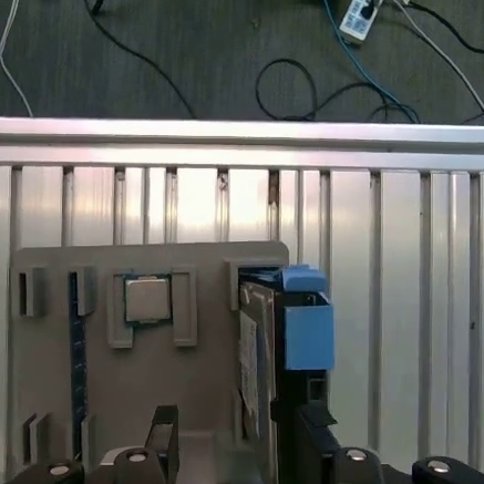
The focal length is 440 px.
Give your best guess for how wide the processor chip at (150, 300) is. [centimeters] Probably around 3.2 centimeters.
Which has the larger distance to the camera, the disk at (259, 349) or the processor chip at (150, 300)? The more distant is the processor chip.
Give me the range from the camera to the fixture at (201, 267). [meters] That's 0.330 meters.
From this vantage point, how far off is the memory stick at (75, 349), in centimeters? 30.8 centimeters, roughly.
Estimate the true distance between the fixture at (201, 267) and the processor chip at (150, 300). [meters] My estimate is 0.045 meters.
